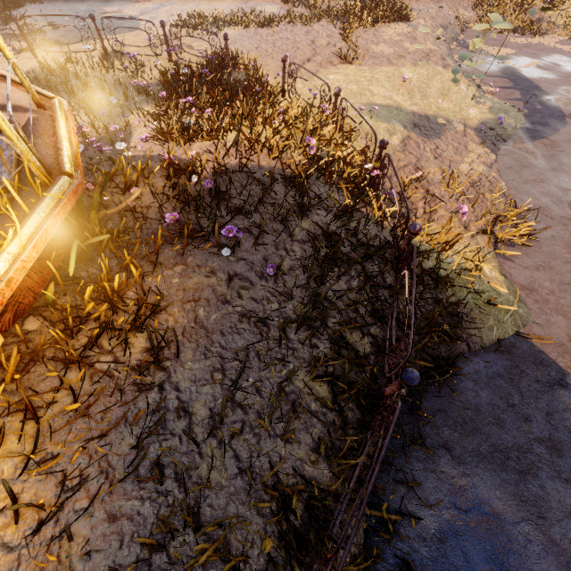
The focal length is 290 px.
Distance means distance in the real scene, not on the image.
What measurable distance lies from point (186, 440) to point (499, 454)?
3.71m

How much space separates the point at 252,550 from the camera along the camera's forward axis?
90.6 inches

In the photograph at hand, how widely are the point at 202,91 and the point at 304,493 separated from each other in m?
8.39

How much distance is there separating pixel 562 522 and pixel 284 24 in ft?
48.3

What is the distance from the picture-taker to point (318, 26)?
1078 cm

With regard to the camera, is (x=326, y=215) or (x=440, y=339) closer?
(x=440, y=339)

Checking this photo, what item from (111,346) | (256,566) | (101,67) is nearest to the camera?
(256,566)

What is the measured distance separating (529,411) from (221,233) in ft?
15.9

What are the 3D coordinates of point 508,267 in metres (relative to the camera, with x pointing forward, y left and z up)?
(5.20, -4.07, 0.33)

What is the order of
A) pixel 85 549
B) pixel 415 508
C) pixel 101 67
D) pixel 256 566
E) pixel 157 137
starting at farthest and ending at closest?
pixel 101 67 > pixel 157 137 > pixel 415 508 > pixel 256 566 > pixel 85 549

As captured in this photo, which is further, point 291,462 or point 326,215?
point 326,215

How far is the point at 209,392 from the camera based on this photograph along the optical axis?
297 centimetres

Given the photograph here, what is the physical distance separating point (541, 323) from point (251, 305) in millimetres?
4631

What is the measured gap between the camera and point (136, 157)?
5.79 metres

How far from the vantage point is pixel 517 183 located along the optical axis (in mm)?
6605

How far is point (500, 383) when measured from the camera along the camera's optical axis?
401cm

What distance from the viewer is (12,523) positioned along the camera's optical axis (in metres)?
2.04

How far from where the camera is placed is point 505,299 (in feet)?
14.9

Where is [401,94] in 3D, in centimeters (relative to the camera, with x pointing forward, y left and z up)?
(795, -322, 533)

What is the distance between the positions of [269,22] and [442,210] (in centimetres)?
1011

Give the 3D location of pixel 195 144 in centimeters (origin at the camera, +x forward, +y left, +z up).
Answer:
(593, 186, 292)

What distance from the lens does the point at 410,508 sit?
320 centimetres

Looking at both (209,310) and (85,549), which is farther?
(209,310)
